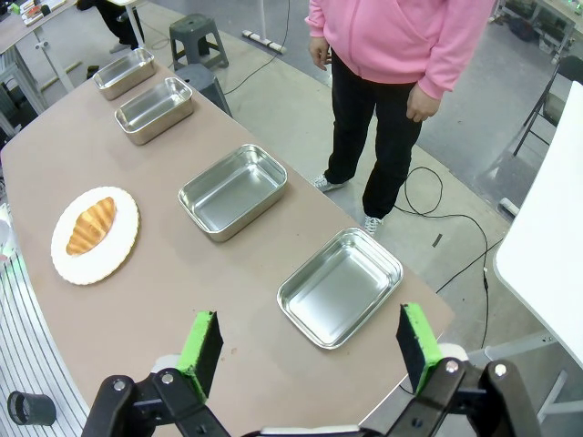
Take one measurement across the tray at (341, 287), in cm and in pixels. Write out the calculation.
Real size: about 18.9 cm
Edges: (298, 329), (381, 246)
Apparent size = sqrt((381 - 298)^2 + (329 - 246)^2) = 117 px
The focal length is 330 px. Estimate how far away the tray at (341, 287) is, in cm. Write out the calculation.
Distance = focal length * real size / apparent size = 330 * 18.9 / 117 = 53.3 cm
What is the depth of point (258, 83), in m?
2.221
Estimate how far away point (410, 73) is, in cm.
78.5
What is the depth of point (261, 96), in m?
2.147
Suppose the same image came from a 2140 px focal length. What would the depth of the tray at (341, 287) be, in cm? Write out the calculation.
Distance = focal length * real size / apparent size = 2140 * 18.9 / 117 = 345.7 cm
